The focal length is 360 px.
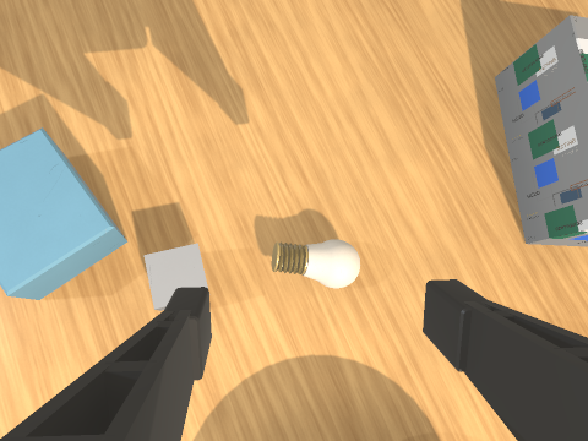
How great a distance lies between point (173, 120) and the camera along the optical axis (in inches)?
8.64

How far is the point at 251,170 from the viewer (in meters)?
0.223

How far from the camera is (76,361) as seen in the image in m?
0.173

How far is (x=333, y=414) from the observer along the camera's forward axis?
19.8 centimetres

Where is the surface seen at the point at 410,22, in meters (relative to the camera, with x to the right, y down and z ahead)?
(0.088, -0.151, 0.287)

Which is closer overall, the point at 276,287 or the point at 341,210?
the point at 276,287

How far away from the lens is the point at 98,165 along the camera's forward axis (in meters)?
0.201

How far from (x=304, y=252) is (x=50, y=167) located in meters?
0.131

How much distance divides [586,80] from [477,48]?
0.093 metres

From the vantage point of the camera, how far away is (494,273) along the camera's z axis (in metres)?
0.246

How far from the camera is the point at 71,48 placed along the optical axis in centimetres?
21.5

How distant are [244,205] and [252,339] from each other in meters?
0.077

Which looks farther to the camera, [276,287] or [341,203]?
[341,203]

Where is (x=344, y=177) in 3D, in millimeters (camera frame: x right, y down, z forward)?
(32, -28, 238)

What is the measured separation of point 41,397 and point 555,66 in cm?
34.6

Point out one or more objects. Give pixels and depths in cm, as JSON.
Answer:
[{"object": "block", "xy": [31, 216], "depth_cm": 15.3}, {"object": "cube", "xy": [174, 272], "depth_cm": 17.1}, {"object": "box", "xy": [583, 135], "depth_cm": 22.4}, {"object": "bulb", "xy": [319, 261], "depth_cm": 19.4}]

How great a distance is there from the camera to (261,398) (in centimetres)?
19.1
